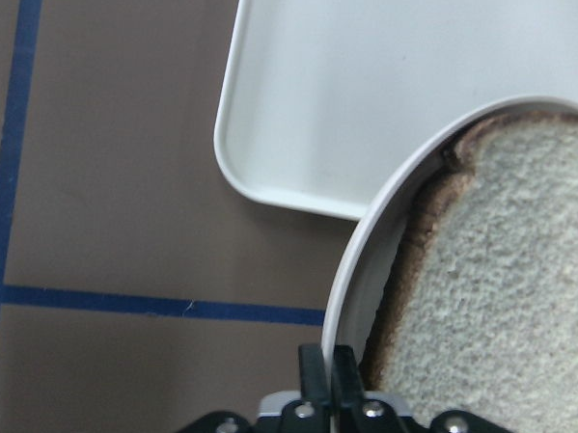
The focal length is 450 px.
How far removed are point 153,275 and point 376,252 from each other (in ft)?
0.460

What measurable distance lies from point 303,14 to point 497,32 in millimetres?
139

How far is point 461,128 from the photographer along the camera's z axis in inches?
6.43

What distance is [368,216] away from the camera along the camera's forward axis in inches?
6.64

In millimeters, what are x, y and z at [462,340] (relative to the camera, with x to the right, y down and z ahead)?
(64, 46, 164)

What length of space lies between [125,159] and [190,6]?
0.094 meters

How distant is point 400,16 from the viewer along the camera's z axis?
0.939 ft

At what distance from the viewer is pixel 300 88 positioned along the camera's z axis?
0.271 m

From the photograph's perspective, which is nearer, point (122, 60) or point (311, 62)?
point (122, 60)

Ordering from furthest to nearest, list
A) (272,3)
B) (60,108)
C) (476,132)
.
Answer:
(272,3)
(60,108)
(476,132)

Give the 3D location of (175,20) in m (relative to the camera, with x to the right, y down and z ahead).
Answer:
(-0.064, -0.110, 0.251)

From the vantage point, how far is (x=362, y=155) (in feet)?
0.931

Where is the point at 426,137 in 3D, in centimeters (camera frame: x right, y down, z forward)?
(9.1, -5.2, 29.6)

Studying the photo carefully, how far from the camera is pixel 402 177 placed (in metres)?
0.168

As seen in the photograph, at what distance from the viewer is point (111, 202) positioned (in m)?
0.247

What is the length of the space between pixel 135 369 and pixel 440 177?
19.7cm

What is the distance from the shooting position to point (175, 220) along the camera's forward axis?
0.256 m

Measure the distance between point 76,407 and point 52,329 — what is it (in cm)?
4.6

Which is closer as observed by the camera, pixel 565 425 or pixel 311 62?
pixel 565 425

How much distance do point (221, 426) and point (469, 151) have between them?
0.395 feet

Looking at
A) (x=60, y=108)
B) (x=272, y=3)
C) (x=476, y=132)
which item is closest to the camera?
(x=476, y=132)

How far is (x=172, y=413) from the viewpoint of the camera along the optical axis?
26.2 centimetres

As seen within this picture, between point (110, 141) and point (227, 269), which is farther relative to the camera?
point (227, 269)
